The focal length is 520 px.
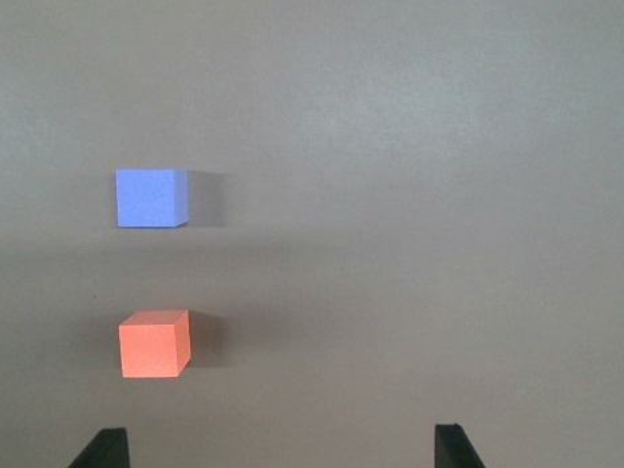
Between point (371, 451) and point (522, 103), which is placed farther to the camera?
point (371, 451)

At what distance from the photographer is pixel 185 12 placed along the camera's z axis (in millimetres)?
576

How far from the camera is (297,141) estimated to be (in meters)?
0.592

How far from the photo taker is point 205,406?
0.639 meters

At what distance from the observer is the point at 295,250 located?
0.609 metres

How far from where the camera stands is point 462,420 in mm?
633

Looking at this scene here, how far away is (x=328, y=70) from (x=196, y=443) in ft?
1.573

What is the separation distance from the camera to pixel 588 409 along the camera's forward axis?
62.7 cm

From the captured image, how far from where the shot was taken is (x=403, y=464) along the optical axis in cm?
64.3

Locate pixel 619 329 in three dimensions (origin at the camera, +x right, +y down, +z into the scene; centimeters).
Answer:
(37.0, 11.4, 61.2)

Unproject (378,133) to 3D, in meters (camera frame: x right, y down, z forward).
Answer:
(0.075, -0.113, 0.589)

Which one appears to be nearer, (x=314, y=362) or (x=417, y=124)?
(x=417, y=124)

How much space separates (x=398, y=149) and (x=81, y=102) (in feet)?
1.196

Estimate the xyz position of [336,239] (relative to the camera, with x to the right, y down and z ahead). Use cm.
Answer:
(2.9, 0.7, 60.6)

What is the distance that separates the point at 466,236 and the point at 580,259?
0.138m

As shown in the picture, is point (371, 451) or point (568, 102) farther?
point (371, 451)

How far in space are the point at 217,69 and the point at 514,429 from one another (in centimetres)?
55.9

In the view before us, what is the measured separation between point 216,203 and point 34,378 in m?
0.321

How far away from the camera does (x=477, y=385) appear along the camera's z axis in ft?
2.055

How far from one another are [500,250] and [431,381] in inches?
7.05

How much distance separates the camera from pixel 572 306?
0.610 meters
